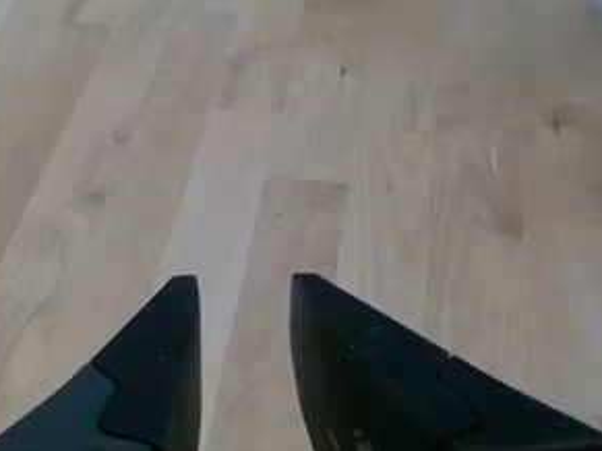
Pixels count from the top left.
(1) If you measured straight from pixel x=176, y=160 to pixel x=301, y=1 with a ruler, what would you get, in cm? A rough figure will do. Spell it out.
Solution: Seventeen centimetres
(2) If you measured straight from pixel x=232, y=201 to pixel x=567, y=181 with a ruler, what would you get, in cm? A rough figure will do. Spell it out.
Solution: Nineteen centimetres
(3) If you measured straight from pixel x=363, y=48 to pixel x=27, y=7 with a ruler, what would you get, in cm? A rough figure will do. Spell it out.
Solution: Twenty-seven centimetres
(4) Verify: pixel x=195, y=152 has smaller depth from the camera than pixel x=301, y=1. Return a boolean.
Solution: True
